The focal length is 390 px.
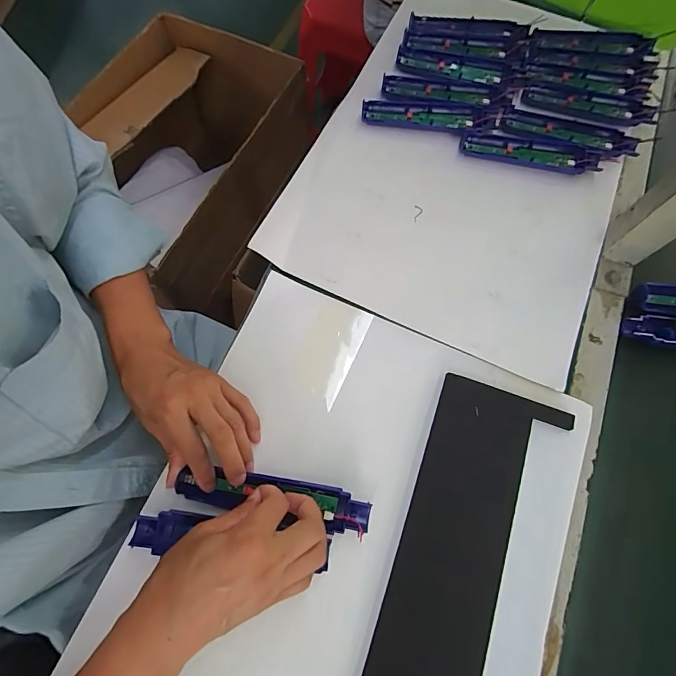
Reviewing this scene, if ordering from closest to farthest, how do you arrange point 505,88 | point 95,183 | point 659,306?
point 95,183, point 659,306, point 505,88

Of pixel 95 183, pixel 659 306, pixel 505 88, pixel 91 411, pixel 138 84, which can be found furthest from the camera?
pixel 138 84

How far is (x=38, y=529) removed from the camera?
0.278m

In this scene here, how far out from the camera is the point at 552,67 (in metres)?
0.552

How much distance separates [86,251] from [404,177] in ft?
1.188

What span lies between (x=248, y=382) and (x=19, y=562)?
207mm

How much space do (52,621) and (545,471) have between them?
21.53 inches

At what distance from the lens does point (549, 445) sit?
393 millimetres

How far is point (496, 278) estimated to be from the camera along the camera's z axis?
1.467 ft

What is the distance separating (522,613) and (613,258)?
394mm

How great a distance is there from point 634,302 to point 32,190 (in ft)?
1.945

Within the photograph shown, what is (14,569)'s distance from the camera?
0.832 ft

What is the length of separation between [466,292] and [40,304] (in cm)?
39.6

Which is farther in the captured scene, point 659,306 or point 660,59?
point 660,59

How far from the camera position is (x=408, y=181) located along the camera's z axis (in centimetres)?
49.2

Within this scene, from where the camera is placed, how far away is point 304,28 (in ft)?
3.400

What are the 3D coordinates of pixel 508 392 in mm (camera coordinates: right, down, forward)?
(175, 56, 406)

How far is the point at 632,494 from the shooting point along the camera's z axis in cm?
47.4

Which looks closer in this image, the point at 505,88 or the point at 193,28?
the point at 505,88

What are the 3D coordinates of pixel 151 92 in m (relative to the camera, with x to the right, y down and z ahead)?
(-0.417, -0.550, 0.885)

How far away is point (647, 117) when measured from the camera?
0.532 meters

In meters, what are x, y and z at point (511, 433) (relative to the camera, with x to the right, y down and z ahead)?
(0.175, 0.096, 0.398)

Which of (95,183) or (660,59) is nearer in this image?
(95,183)
